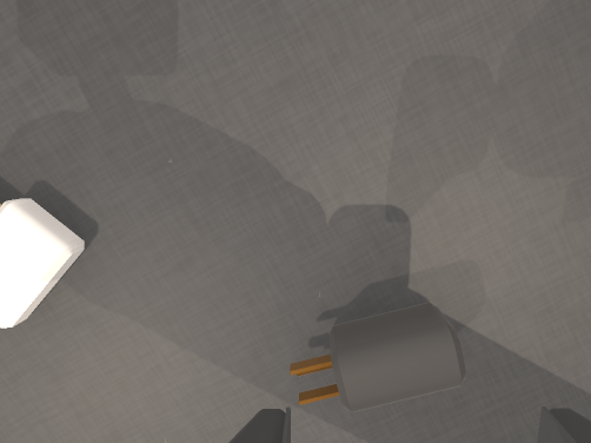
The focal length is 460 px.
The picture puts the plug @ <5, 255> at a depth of 17 centimeters.
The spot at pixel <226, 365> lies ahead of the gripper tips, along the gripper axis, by 8 centimeters.
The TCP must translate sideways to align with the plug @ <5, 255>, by 14 centimeters to the left.
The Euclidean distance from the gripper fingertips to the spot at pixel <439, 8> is 15 centimeters.
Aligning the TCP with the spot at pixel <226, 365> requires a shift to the left.
